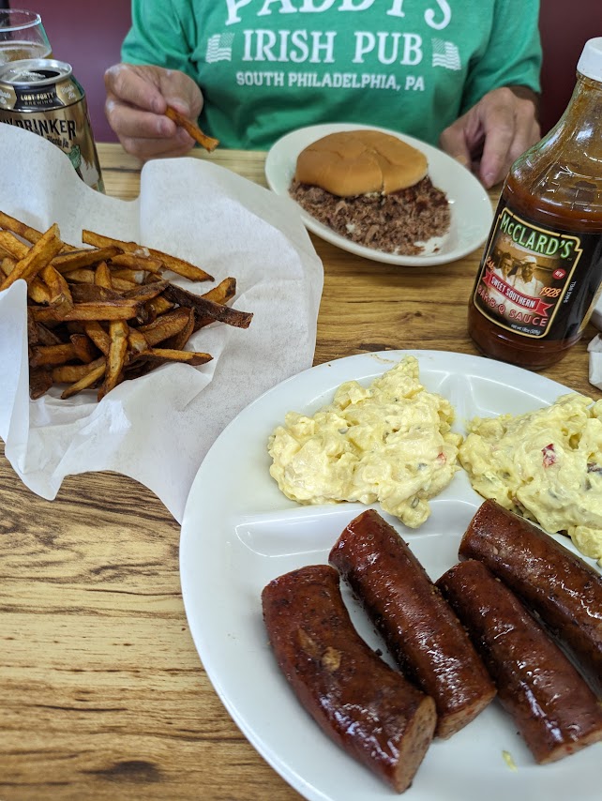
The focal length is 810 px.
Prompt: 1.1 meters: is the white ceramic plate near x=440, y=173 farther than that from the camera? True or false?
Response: false

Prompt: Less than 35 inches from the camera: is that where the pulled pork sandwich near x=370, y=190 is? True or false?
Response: true

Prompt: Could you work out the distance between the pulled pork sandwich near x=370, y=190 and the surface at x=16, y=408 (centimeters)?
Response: 32 centimeters

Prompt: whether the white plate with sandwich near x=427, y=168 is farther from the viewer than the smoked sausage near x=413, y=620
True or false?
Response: true

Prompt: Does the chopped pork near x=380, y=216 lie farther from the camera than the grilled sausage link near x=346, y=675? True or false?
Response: true

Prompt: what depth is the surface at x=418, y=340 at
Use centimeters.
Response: 55 centimeters

